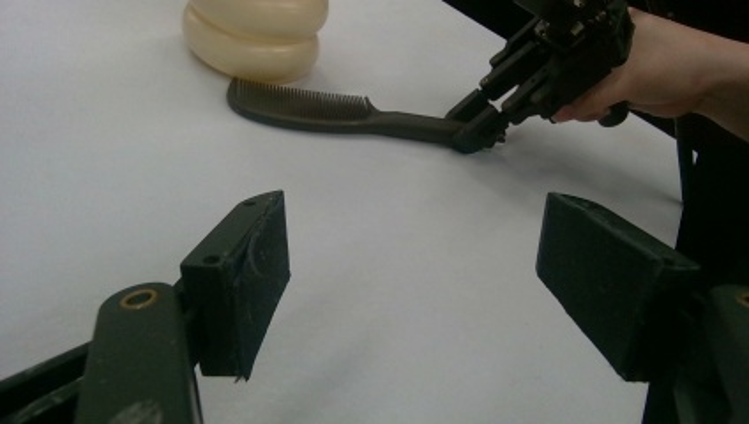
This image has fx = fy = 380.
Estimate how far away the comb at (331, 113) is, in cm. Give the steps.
Real size ≈ 17.0 cm
Edge pixels: (228, 98), (455, 131)
Apparent size = √((455 − 228)² + (131 − 98)²) = 229 px
Distance = focal length × real size / apparent size = 380 × 17.0 / 229 = 28.2 cm
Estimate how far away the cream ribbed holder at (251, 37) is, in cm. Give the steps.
Real size ≈ 9.3 cm
Edge pixels: (188, 41), (317, 41)
Apparent size = 317 − 188 = 129 px
Distance = focal length × real size / apparent size = 380 × 9.3 / 129 = 27.4 cm
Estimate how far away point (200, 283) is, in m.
0.067
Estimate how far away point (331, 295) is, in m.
0.187
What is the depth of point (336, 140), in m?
0.274
